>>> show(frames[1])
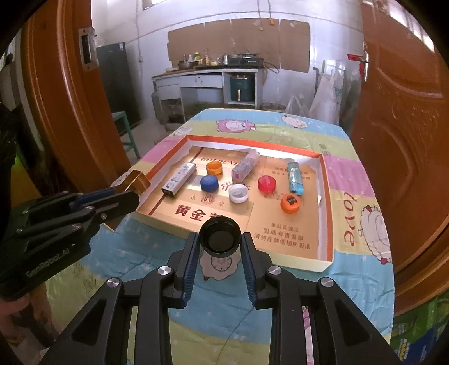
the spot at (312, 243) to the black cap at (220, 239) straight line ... 0.148 metres.
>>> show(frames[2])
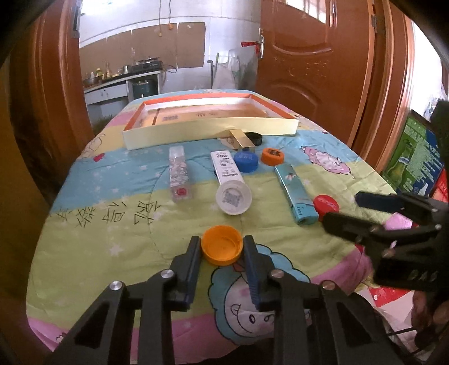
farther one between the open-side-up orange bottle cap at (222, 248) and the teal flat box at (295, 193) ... The teal flat box.
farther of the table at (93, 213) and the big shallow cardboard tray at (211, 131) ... The big shallow cardboard tray.
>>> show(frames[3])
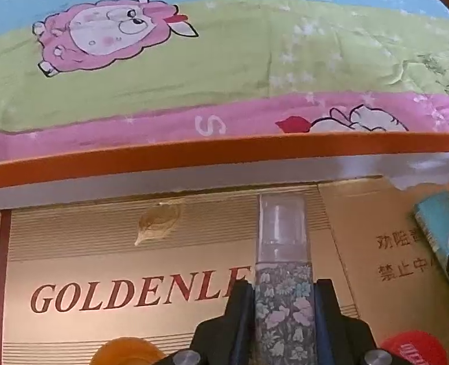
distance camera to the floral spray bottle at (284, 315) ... 0.105 metres.
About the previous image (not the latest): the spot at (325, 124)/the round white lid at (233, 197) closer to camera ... The round white lid at (233, 197).
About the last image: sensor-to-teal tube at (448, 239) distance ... 0.135 metres.
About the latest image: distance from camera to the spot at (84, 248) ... 0.138 metres.
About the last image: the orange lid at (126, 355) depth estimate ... 0.103 metres.
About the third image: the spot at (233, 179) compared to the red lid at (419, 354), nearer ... The red lid at (419, 354).
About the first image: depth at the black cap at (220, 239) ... 0.123 metres.
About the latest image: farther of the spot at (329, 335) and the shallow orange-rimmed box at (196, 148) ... The shallow orange-rimmed box at (196, 148).
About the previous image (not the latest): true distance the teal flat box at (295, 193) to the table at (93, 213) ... 0.205 metres.
